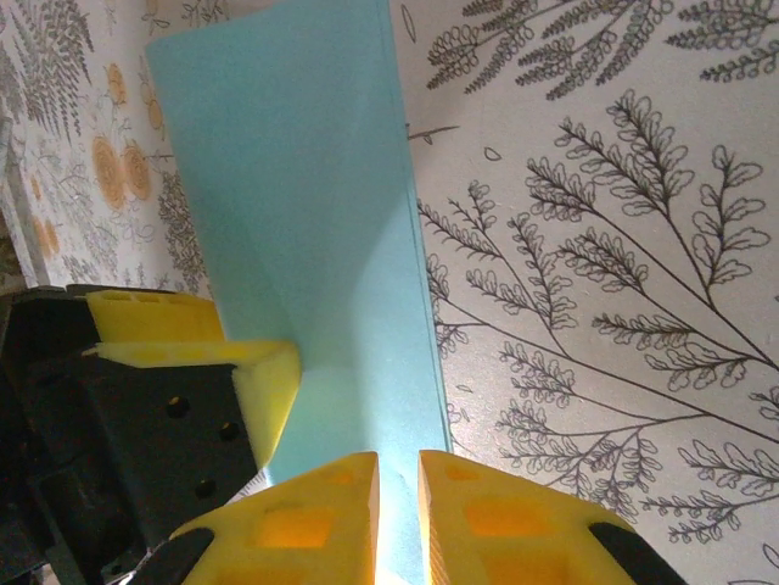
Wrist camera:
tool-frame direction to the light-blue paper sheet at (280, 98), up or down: Up.
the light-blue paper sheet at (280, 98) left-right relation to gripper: Left.
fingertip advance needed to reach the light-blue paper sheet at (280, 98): 8.0 centimetres.
